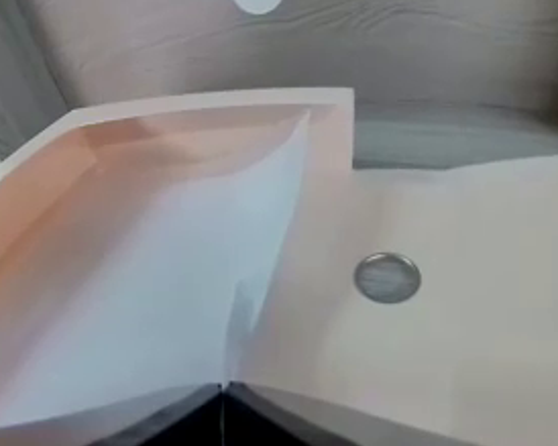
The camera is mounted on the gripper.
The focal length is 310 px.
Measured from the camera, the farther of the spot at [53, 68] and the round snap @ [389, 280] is the spot at [53, 68].
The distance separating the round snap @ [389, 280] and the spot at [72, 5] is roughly 41.4 centimeters.
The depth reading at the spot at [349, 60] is 26.4 centimeters.
